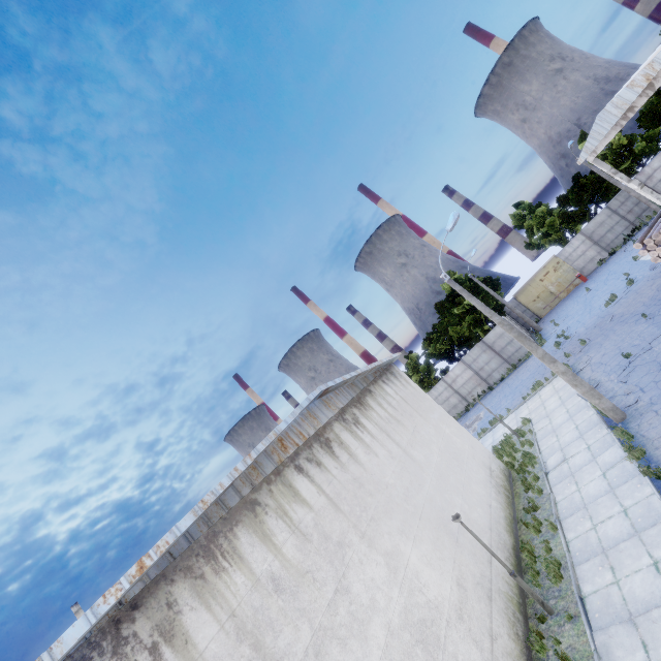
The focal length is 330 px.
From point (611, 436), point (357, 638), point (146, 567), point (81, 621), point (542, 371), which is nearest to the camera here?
point (81, 621)

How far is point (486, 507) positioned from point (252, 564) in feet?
33.5

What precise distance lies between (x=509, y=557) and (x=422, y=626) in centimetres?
562

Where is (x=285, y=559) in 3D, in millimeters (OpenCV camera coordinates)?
(-928, 4726, 6828)

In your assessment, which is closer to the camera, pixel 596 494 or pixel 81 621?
pixel 81 621

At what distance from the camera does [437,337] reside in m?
36.9

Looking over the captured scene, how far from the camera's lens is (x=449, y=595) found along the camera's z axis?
28.1 feet

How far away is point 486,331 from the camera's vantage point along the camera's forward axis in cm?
3444

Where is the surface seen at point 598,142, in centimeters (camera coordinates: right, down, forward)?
(1566, -1101, 1931)

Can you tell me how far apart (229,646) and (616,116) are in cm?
2479

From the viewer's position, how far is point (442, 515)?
10.9 meters

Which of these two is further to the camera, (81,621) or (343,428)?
(343,428)

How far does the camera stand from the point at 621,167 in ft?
111

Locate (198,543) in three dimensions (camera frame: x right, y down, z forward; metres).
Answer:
(-2.44, 3.95, 6.12)

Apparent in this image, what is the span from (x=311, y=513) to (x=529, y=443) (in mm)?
13966

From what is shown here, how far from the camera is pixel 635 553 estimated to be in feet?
27.8

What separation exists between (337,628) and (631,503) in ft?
30.6

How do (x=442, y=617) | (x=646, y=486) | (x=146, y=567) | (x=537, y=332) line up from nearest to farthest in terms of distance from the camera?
1. (x=146, y=567)
2. (x=442, y=617)
3. (x=646, y=486)
4. (x=537, y=332)

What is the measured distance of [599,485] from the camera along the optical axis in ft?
36.8

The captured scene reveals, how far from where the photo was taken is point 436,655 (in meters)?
7.14

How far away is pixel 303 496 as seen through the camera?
8.26m

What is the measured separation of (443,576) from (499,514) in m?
5.39

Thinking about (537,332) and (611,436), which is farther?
(537,332)
